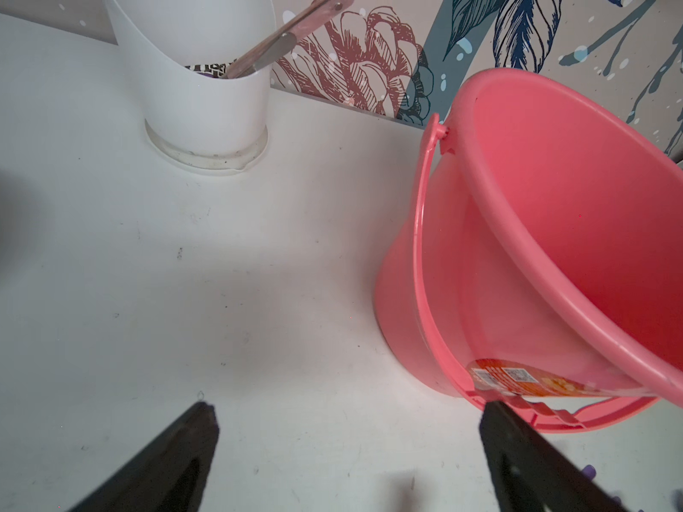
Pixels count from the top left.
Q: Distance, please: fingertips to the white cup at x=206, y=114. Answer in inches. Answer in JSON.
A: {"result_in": 9.3}
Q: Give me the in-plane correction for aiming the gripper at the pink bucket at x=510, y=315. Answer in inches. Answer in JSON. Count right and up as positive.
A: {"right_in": 3.0, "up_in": 0.0}
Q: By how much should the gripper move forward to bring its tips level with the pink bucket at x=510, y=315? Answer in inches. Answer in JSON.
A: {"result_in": 1.8}
